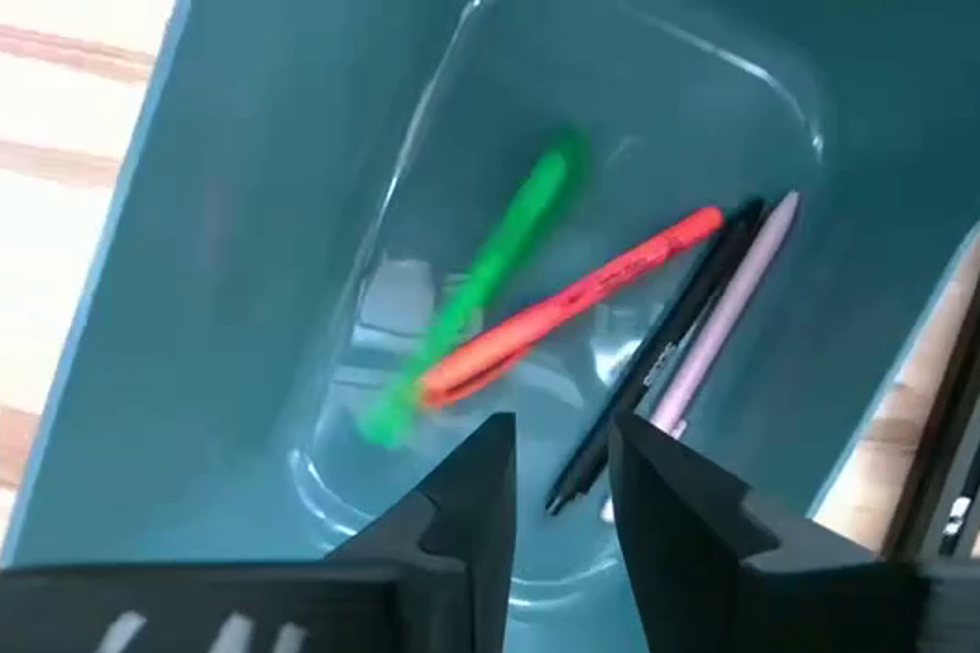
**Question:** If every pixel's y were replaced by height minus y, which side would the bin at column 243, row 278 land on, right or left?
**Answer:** left

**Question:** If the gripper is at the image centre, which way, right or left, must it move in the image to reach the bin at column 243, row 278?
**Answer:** left

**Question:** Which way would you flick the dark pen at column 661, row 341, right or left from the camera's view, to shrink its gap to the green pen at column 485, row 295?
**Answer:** left

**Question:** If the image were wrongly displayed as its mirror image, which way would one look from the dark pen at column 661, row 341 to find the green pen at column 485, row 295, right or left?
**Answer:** right

